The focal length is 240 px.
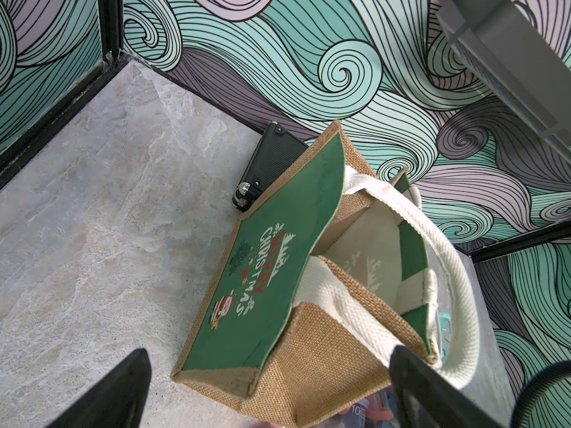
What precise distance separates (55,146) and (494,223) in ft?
3.58

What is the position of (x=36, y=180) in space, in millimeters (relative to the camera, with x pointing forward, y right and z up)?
(302, -337, 43)

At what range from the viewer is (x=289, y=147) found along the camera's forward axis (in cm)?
51.0

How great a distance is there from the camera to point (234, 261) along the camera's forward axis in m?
0.31

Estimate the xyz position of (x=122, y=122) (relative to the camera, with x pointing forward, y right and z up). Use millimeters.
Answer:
(402, -286, 150)

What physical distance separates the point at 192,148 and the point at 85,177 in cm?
17.9

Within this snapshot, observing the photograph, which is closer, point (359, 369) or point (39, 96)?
point (359, 369)

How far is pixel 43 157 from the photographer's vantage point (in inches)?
12.50

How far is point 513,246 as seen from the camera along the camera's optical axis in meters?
0.82

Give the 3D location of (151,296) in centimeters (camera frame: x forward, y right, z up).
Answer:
(31.9, -18.7, -10.7)

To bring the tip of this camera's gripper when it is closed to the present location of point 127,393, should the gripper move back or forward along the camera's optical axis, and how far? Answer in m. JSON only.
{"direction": "back", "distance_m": 0.020}

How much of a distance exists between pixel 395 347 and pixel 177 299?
320 mm

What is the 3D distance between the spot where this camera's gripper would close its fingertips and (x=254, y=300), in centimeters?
10.7

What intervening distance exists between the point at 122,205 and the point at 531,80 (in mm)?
577

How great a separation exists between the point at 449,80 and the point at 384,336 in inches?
21.35

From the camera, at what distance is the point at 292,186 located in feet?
0.92

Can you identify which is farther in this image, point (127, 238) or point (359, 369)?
point (127, 238)

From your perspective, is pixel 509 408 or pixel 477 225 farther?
pixel 477 225

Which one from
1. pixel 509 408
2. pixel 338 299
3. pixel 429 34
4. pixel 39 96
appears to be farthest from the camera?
pixel 509 408

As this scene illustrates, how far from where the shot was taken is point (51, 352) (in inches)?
9.64

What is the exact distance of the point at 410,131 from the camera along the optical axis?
0.59m

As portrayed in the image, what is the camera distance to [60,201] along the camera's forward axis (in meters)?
0.31

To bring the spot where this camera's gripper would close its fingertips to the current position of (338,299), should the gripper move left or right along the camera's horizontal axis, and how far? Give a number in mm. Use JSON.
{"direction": "right", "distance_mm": 37}

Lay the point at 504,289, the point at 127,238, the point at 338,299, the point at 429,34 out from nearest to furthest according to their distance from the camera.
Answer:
the point at 338,299, the point at 127,238, the point at 429,34, the point at 504,289

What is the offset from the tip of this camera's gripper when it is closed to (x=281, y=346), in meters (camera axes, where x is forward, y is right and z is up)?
(0.042, 0.004, -0.019)

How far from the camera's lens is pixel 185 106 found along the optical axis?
0.49m

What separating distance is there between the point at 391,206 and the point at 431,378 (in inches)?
6.67
